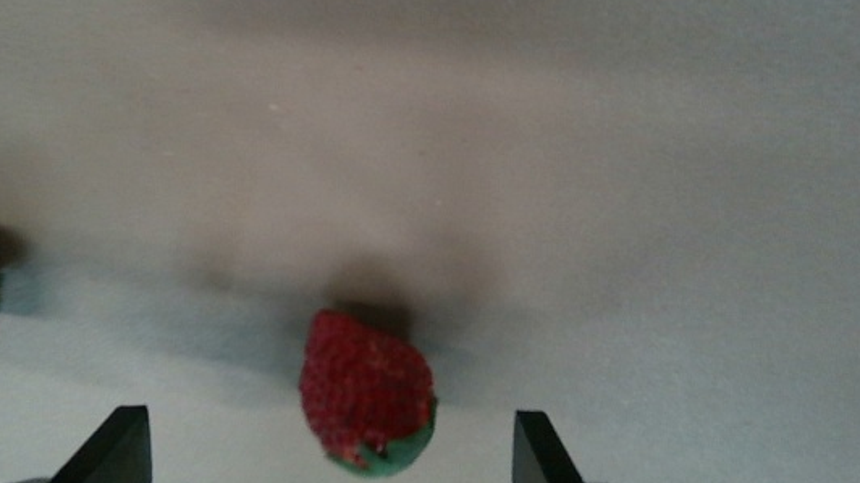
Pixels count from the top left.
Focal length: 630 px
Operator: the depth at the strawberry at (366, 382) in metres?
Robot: 0.137
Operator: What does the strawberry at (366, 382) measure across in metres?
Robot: 0.032
